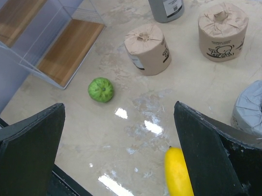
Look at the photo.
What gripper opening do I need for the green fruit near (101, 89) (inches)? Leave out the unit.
2.9
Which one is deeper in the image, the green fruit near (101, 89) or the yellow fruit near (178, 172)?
green fruit
